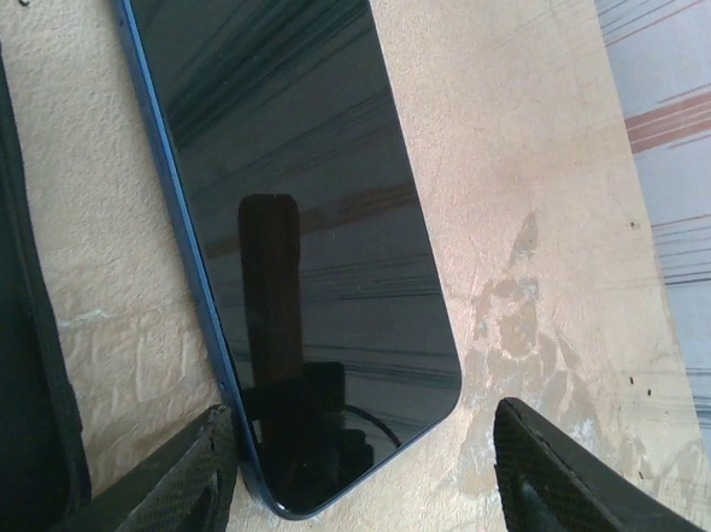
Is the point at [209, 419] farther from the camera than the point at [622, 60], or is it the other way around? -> the point at [622, 60]
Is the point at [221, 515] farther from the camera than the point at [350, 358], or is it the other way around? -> the point at [350, 358]
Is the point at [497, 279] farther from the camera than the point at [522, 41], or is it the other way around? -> the point at [522, 41]
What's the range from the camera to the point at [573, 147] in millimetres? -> 241 millimeters
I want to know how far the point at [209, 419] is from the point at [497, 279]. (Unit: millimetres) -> 123 millimeters
